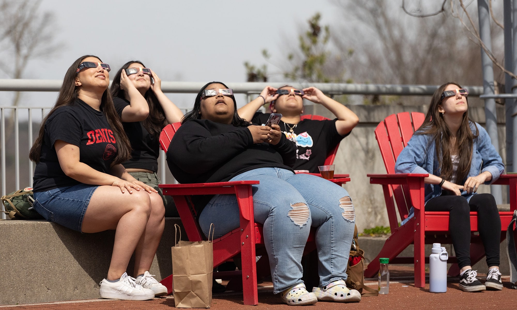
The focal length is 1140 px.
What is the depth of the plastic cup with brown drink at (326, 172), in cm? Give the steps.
Edge pixels: (318, 167), (334, 167)
Physical size ≈ 11.2 cm
Size in the image = 334 - 318 = 16 px
Depth = focal length * physical size / size in the image = 1140 * 11.2 / 16 = 798.0 cm
